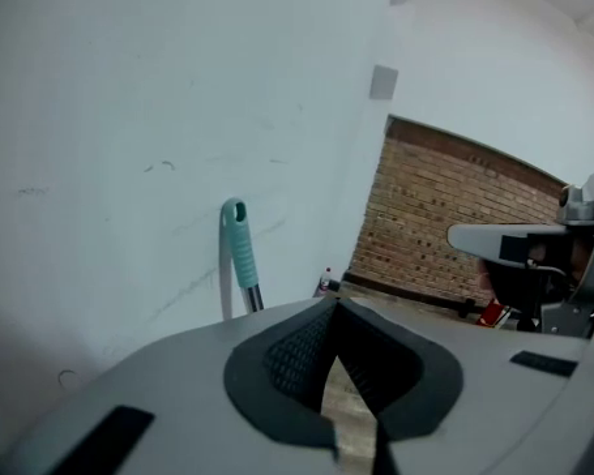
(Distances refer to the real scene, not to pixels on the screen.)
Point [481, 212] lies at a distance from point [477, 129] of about 65.6 cm.
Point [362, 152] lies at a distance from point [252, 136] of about 118.9 cm.
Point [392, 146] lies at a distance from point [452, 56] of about 78.6 cm.
